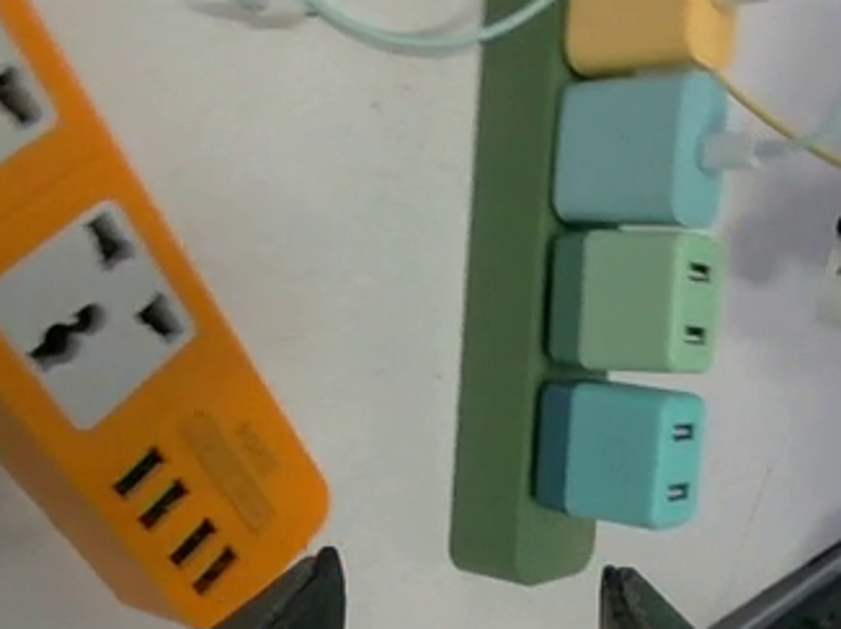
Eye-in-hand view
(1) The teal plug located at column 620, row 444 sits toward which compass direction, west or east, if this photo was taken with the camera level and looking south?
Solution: west
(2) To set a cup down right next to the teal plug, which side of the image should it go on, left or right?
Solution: right
